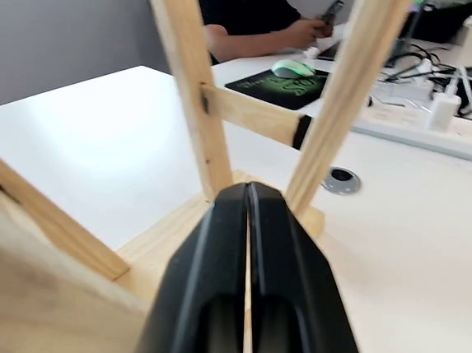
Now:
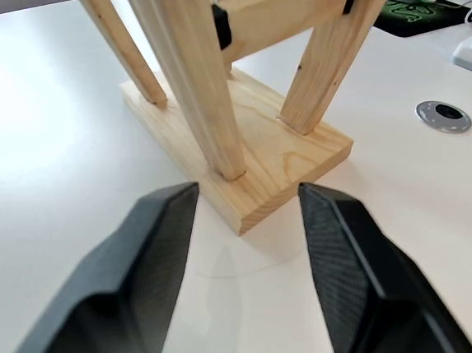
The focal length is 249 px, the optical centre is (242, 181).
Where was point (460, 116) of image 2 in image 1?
[350, 177]
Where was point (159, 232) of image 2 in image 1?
on the gripper
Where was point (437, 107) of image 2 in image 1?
[333, 172]
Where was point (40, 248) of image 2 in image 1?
out of view
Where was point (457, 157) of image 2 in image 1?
[356, 217]
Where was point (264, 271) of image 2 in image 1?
out of view
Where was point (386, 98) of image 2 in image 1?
[291, 171]
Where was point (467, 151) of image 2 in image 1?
[362, 209]
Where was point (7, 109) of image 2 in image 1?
out of view
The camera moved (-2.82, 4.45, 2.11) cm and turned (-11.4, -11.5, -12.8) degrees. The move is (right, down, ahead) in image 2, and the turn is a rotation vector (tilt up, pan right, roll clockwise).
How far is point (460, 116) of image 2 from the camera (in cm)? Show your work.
Same point in image 1: (350, 177)
Lens distortion: small
With the camera's turn undone = (350, 177) rotated by (11.4, 11.5, 12.8) degrees = (422, 157)
Shift in y = 157 - 116 = 41 px
Pixels from centre = 157 - 181 = -24 px
Depth = (focal length * move down - pixels from centre * move ahead) / shift = (249 * 4.45 - (-24) * 2.11) / 41 = (1108.05 - (-50.64)) / 41 = 1158.69 / 41 = 28.3 cm
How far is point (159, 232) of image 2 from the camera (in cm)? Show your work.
Same point in image 1: it moves with the camera, so can't triangulate
Depth by eye ~ 6.6 cm
